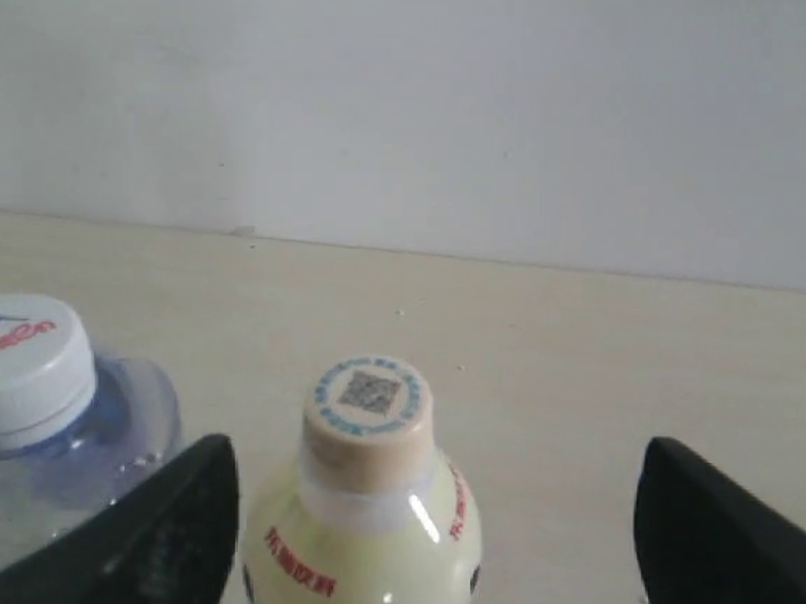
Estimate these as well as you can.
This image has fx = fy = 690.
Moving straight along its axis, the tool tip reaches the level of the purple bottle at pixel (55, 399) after 27 mm.
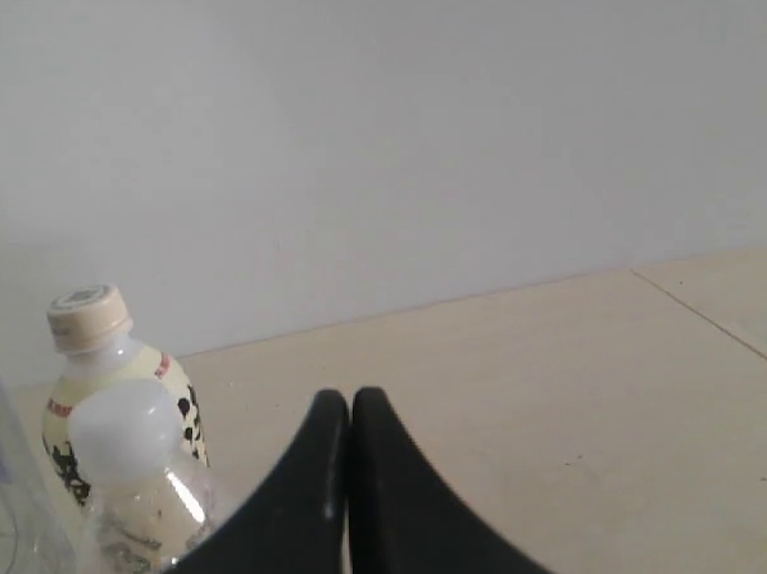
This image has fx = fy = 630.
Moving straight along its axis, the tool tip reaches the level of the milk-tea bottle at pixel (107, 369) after 129 mm.
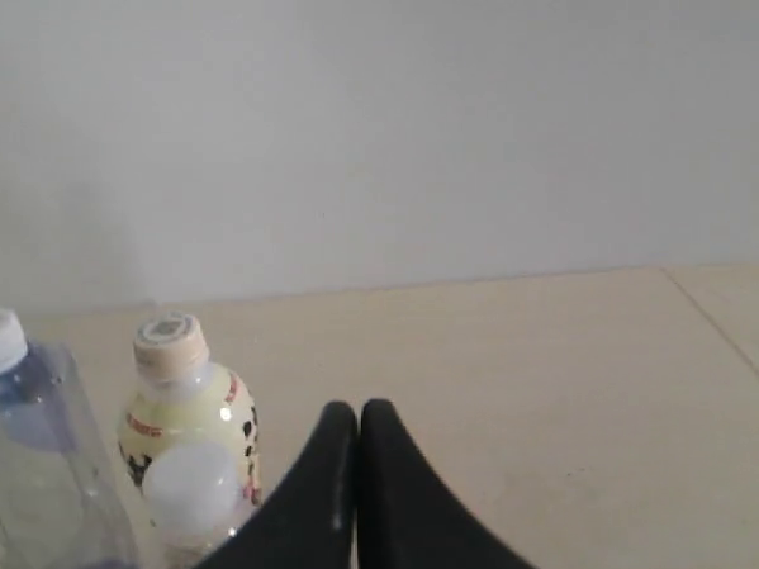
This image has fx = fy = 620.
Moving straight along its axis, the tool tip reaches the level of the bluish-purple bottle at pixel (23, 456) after 132 mm.
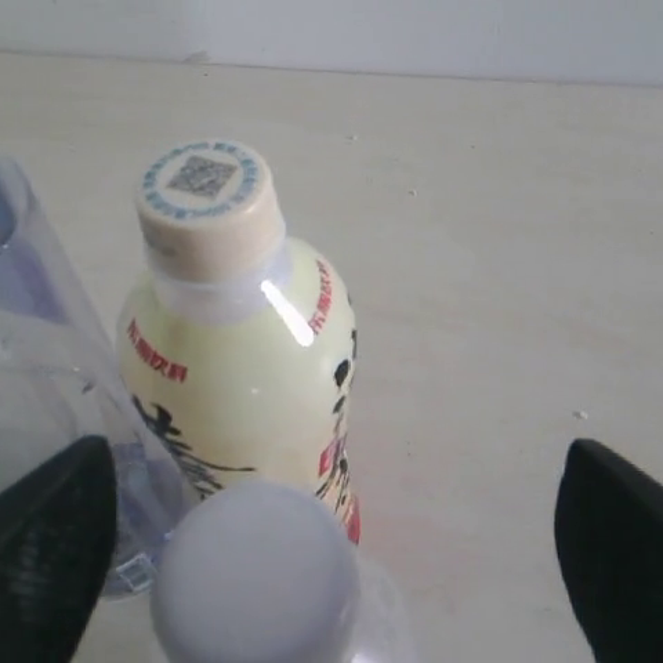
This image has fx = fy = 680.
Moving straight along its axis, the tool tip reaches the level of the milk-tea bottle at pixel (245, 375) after 42 mm.
